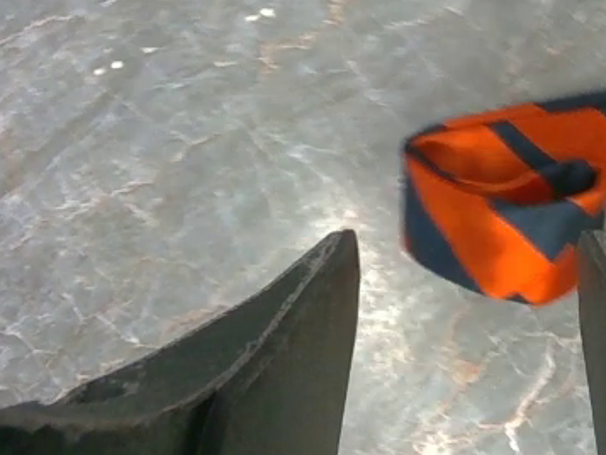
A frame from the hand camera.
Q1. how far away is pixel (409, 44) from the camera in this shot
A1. 26.3 centimetres or so.

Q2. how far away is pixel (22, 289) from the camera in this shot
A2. 31.4 centimetres or so.

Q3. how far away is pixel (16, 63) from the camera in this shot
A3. 30.4 centimetres or so.

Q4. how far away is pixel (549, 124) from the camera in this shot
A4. 24.4 centimetres or so.

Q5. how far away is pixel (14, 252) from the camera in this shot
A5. 31.3 centimetres or so.

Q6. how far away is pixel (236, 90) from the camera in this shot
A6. 28.2 centimetres or so.

